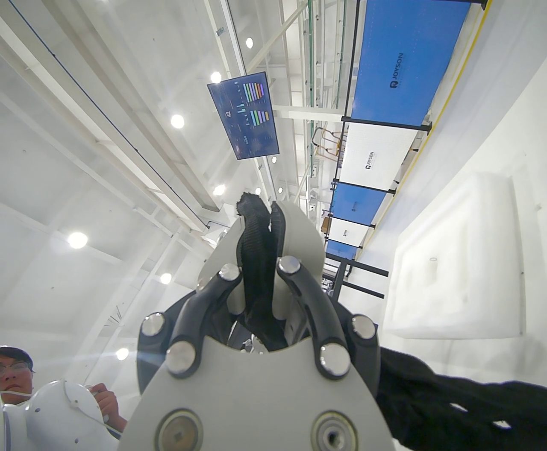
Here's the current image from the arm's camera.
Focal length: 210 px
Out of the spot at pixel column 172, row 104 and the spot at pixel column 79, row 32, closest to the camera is the spot at pixel column 79, row 32.
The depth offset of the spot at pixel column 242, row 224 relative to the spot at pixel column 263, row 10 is -380 centimeters.
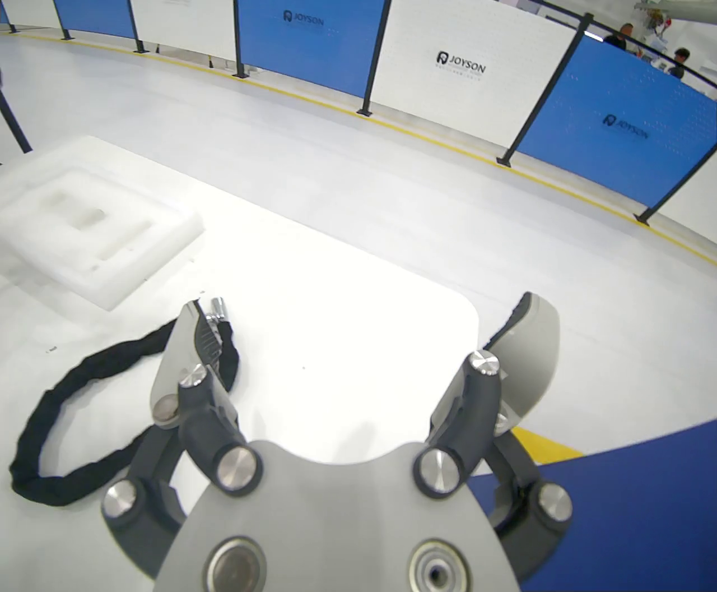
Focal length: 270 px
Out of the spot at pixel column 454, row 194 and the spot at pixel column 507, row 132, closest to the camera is the spot at pixel column 454, row 194.
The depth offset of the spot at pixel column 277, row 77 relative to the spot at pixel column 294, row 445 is 236 centimeters.
